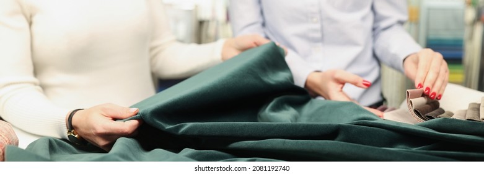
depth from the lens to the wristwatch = 123 cm.
